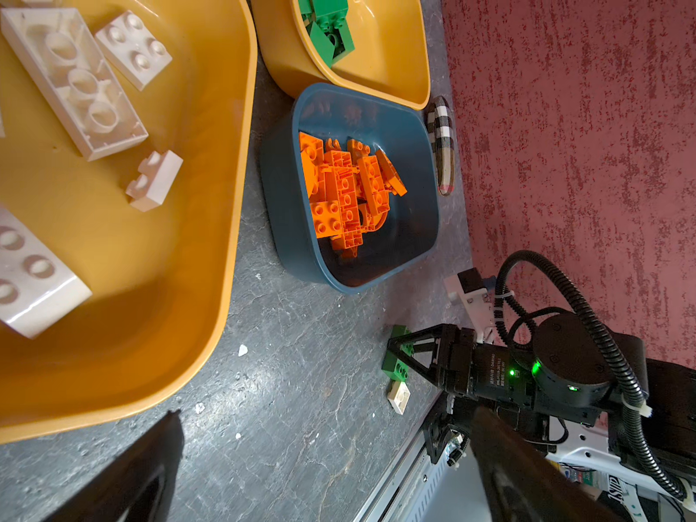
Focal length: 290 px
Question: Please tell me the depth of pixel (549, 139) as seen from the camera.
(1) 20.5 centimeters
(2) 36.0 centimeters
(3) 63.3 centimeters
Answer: 3

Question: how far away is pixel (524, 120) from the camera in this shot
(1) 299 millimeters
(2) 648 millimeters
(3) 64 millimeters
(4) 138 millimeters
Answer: 2

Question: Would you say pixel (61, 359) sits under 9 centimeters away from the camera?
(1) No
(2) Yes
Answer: 1

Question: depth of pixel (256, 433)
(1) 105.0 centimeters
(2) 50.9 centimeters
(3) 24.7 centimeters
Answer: 3

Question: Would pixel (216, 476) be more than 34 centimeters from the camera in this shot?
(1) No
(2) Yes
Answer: 1

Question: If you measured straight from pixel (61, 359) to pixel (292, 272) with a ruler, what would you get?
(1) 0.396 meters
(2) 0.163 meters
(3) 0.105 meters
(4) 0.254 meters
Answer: 2

